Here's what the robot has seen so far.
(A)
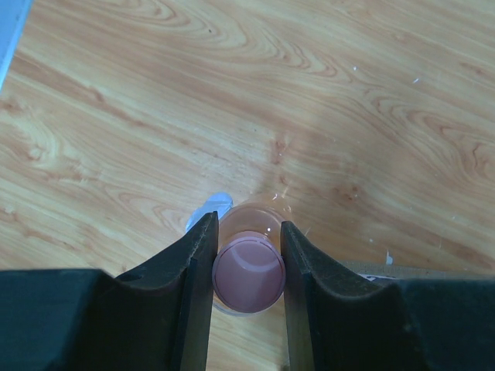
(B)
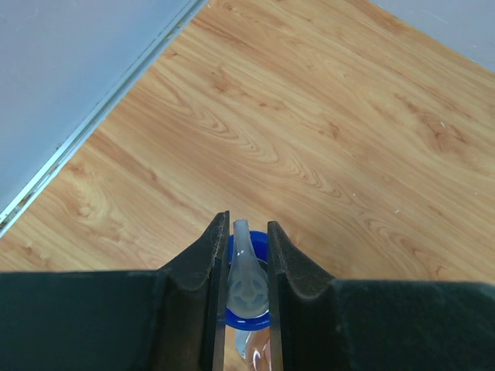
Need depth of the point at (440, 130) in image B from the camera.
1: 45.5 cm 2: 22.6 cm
1
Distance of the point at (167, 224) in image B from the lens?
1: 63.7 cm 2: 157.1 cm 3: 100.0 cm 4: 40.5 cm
4
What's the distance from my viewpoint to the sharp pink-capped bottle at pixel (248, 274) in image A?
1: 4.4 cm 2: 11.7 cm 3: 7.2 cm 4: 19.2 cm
2
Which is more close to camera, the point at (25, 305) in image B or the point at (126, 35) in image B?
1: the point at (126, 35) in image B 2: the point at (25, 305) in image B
2
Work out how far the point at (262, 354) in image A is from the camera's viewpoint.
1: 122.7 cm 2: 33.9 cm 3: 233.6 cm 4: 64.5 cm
2
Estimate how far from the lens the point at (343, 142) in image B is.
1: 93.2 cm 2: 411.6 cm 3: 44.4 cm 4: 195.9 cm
3
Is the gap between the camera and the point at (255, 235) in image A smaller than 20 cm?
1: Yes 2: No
1
